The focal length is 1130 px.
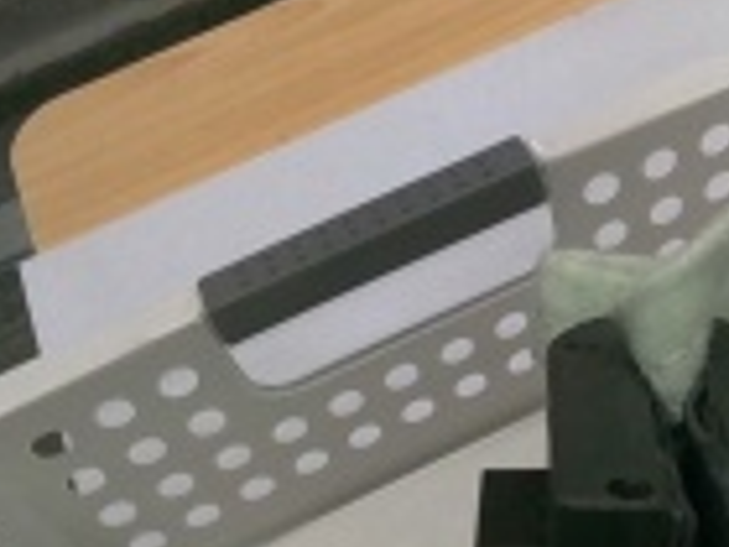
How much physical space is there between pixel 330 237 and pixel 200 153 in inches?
7.34

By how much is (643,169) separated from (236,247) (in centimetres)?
14.8

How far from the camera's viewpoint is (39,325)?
0.362 metres

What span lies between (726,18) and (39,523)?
0.851 feet

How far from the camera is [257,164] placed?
38.0 centimetres

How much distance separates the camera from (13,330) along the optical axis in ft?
3.927

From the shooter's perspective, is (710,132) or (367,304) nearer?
(710,132)

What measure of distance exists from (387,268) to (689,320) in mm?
157

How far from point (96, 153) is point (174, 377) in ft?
0.668

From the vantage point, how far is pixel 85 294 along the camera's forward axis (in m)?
0.364

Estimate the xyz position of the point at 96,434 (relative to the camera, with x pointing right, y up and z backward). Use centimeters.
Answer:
(-5.6, -3.5, -25.3)

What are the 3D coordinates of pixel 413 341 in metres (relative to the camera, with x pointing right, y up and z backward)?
(0.012, -0.016, -0.267)

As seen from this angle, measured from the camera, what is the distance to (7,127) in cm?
138.1

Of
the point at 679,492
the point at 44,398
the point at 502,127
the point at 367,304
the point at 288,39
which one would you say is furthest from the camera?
the point at 288,39

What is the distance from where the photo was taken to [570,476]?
81 mm

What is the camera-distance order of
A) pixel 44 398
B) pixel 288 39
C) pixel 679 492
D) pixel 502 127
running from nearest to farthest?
1. pixel 679 492
2. pixel 44 398
3. pixel 502 127
4. pixel 288 39

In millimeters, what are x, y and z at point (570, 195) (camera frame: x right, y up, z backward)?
(46, 18, -252)

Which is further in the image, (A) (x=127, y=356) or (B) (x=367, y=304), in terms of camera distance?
(B) (x=367, y=304)

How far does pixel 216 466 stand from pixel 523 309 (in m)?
0.081

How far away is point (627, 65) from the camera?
0.365 m

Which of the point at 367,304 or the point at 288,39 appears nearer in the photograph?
the point at 367,304

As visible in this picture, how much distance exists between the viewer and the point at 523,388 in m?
0.291

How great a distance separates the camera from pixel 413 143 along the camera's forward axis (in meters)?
0.368
